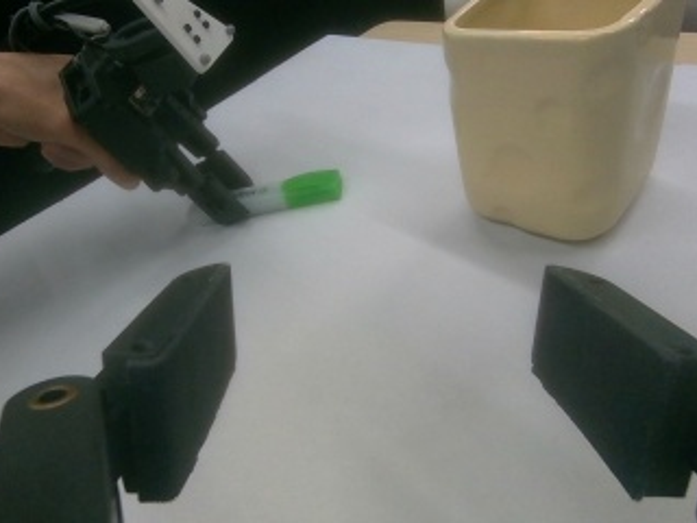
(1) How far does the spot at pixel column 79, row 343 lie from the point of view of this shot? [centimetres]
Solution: 30.0 centimetres
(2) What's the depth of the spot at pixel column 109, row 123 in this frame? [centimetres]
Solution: 26.9 centimetres
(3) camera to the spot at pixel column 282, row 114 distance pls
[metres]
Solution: 0.464 metres
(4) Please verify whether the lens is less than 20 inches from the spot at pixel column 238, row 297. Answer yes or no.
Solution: yes
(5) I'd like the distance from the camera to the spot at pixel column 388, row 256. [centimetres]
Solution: 28.4 centimetres
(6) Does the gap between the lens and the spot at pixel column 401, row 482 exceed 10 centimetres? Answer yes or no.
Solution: yes
